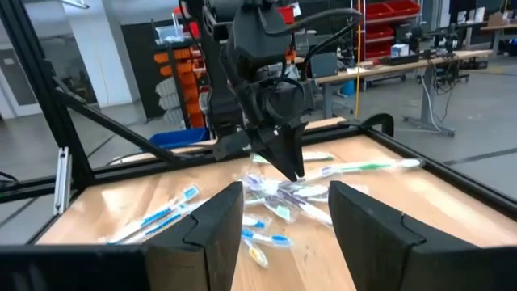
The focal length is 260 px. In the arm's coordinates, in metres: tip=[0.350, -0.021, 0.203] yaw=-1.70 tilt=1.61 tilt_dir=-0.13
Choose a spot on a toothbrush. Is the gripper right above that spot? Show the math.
Toothbrush: at (279, 241)
Spot straight below the gripper: below the image
Offset right in the image ≈ -0.011 m
Offset up in the image ≈ 0.206 m
Image right, in the arm's axes = (cos(yaw), sin(yaw)) = (cos(-1.70), sin(-1.70)) = (-0.129, -0.992)
Image up, in the arm's axes = (-sin(yaw), cos(yaw)) = (0.992, -0.129)
Move = offset right × image right + offset up × image up = -0.011 × (-0.129, -0.992) + 0.206 × (0.992, -0.129) = (0.206, -0.016) m
Goal = tip + move = (0.350, -0.021) + (0.206, -0.016) = (0.556, -0.037) m
Length of the move = √(0.206² + (-0.016)²) = 0.207 m
Lined up (within 0.02 m)? 0.207 ≥ 0.02, so no
